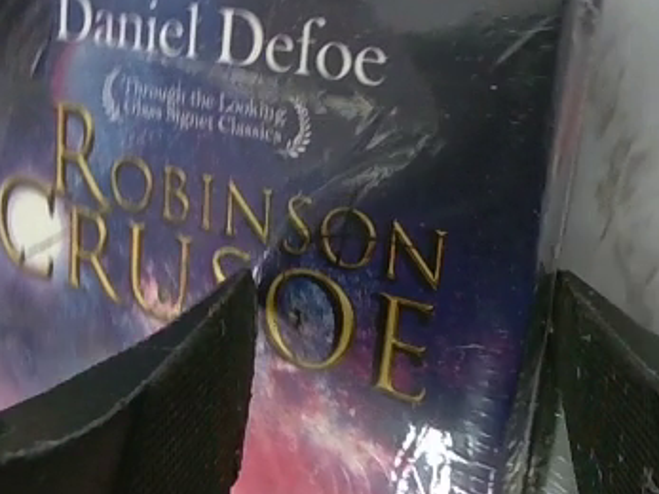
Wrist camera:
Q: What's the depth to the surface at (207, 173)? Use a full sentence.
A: In this image, the depth of the surface at (207, 173) is roughly 14.0cm.
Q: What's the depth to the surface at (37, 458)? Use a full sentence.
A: In this image, the depth of the surface at (37, 458) is roughly 6.8cm.
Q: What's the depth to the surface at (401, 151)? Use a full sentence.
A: In this image, the depth of the surface at (401, 151) is roughly 11.6cm.
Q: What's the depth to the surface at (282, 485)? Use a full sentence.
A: In this image, the depth of the surface at (282, 485) is roughly 15.5cm.
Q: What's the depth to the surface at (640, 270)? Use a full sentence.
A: In this image, the depth of the surface at (640, 270) is roughly 14.9cm.
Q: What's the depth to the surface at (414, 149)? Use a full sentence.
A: In this image, the depth of the surface at (414, 149) is roughly 11.5cm.
